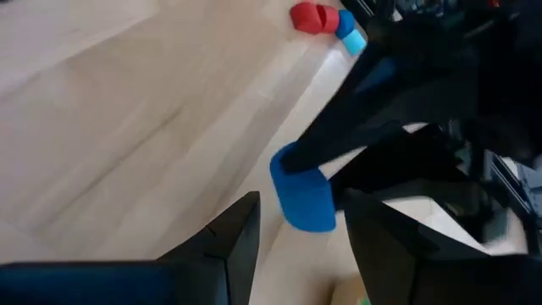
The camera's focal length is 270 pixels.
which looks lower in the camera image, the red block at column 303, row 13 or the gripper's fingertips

the gripper's fingertips

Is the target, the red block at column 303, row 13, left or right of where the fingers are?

right

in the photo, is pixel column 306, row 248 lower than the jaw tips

yes

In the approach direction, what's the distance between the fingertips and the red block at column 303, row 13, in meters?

0.264 m

